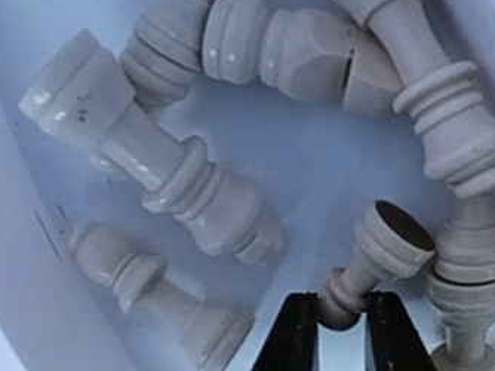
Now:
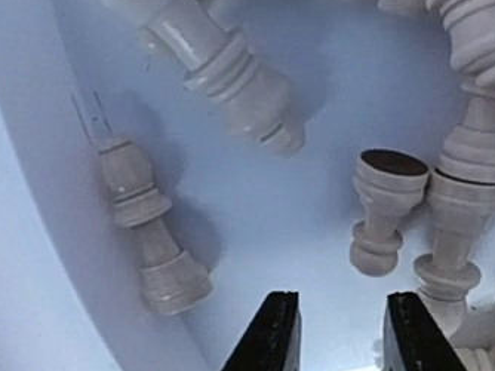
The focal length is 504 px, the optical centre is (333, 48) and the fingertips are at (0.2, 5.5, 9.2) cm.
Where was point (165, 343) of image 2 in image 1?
out of view
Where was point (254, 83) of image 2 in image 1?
[219, 196]
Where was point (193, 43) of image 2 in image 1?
[147, 163]
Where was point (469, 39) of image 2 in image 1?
[443, 149]
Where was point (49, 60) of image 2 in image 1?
[7, 174]
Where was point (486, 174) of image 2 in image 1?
[486, 272]
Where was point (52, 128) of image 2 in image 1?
[16, 251]
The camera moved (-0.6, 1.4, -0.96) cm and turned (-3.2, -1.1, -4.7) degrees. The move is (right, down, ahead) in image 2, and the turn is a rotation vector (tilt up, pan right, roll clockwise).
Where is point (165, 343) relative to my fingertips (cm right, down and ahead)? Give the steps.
In image 1: out of view, so can't triangulate
Depth: about 10.2 cm
Right of the camera: about -4.0 cm
Down from the camera: about 7.1 cm
From the fingertips = (right, down, depth) - fingertips = (-4.0, 7.1, 10.2) - (0.2, 5.5, 9.2) = (-4.2, 1.6, 1.0) cm
Is that point where the fingertips would close? maybe
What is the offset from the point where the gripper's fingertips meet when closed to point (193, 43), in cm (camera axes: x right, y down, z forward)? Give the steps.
In image 1: (147, 163)
Lens distortion: large, but it mostly cancels out here
Corrected for the turn = (147, 163) rotated by (3.2, 1.1, 4.7) degrees = (152, 118)
Shift in y = 118 - 43 = 75 px
Pixels from centre = 118 - 48 = 70 px
Depth = (focal length * move down - pixels from centre * move ahead) / shift = (504 * 1.4 - 70 * (-0.96)) / 75 = (705.6 - (-67.2)) / 75 = 772.8 / 75 = 10.3 cm
Right of the camera = (x - centre x) * depth / focal length = (193 - 333) * 10.3 / 504 = -2.9 cm
Down from the camera = (y - centre y) * depth / focal length = (43 - 48) * 10.3 / 504 = -0.1 cm
From the fingertips = (right, down, depth) - fingertips = (-2.9, -0.1, 10.3) - (0.2, 5.5, 9.2) = (-3.1, -5.6, 1.1) cm
Is that point where the fingertips would close? no
